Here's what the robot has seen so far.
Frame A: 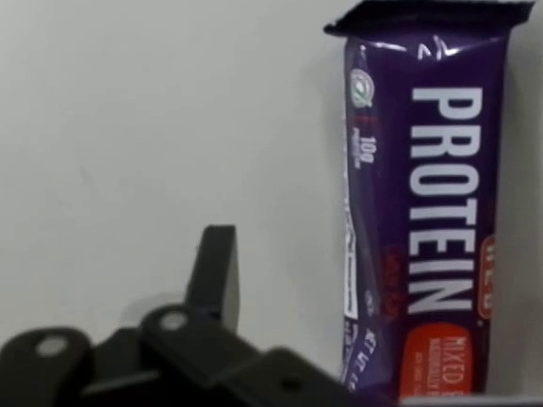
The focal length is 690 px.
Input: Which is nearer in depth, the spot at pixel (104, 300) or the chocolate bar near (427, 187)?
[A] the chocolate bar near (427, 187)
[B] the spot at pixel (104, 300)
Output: A
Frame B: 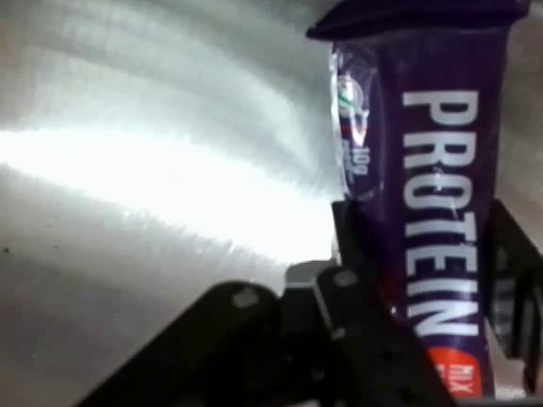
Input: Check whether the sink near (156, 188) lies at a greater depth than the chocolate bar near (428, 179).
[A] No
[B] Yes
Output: B
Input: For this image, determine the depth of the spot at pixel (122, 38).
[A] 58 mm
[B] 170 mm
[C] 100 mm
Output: B
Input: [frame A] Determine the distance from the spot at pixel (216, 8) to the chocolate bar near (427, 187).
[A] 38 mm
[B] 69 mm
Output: B
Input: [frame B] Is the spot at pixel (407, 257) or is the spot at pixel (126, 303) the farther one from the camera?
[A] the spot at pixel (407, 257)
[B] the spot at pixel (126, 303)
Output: B
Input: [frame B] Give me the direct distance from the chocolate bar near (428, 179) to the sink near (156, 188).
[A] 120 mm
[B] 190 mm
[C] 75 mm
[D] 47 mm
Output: C
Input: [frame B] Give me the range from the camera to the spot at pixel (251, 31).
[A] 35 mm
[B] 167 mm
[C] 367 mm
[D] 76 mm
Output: B
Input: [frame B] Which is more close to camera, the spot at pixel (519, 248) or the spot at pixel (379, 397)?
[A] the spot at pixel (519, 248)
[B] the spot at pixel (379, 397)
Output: B
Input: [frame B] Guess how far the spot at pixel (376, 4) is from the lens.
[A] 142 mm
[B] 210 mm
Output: A
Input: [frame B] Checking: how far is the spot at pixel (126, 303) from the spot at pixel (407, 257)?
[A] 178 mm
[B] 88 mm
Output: B
